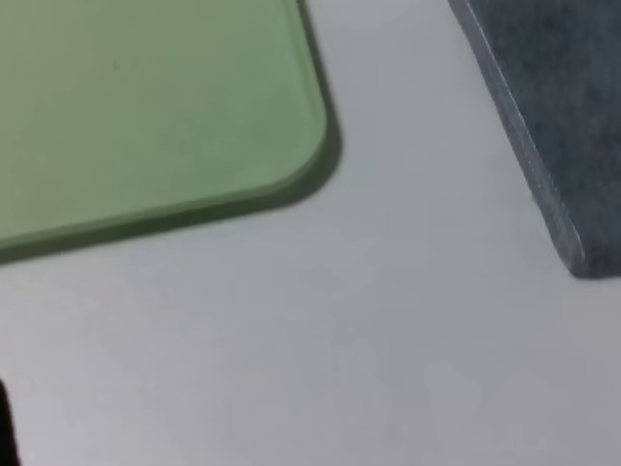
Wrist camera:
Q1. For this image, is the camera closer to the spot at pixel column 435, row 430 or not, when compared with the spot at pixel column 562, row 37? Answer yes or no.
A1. Yes

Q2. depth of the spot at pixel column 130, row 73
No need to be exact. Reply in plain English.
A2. That's 46 cm.

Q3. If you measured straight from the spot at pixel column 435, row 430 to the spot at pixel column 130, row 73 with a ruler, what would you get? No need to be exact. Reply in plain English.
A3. Roughly 21 cm.

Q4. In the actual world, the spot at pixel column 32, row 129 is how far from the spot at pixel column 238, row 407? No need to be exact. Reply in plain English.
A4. I'd say 16 cm.

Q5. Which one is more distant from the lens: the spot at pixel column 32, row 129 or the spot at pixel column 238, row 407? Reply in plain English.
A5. The spot at pixel column 32, row 129 sits farther back.

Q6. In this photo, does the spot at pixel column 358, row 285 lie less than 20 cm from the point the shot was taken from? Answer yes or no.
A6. No

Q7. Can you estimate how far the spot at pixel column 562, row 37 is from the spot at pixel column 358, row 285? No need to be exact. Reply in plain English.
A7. They're about 15 cm apart.

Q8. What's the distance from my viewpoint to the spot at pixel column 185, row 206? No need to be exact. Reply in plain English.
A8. I'd say 43 cm.

